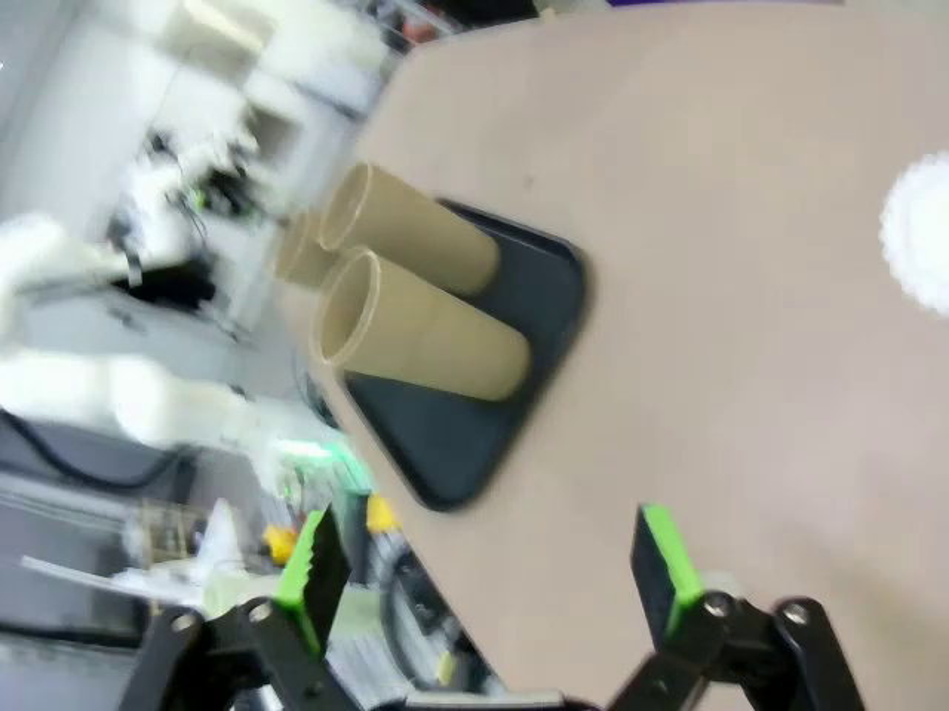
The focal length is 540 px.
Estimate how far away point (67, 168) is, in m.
2.849
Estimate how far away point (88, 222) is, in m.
3.085
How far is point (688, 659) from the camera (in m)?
0.076
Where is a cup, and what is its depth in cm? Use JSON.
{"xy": [387, 325], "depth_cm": 34.8}
